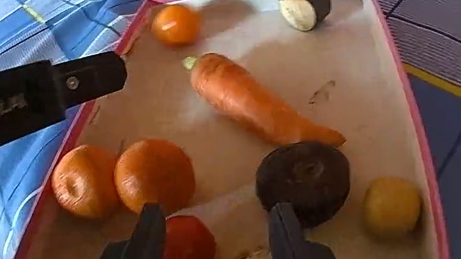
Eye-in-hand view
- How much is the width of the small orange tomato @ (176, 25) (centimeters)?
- 3.8 cm
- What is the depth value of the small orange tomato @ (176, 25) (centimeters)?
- 27.4 cm
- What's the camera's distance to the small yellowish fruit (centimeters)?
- 13.5 cm
